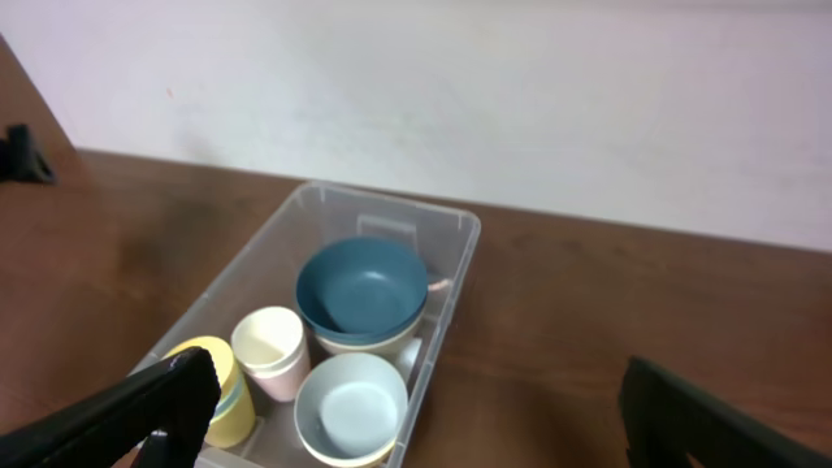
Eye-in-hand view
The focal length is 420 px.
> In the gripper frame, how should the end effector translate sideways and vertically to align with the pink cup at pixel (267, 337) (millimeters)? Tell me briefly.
It's 167 millimeters left and 236 millimeters down.
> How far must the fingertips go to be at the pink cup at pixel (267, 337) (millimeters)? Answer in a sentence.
Measured from the fingertips, the pink cup at pixel (267, 337) is 426 millimeters away.
